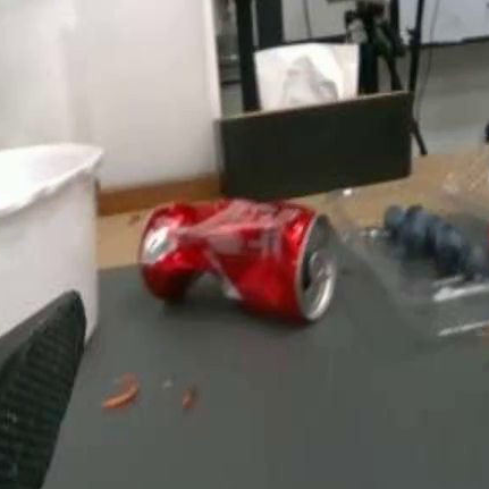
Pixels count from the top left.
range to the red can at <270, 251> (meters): 0.349
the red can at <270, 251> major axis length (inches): 5.3
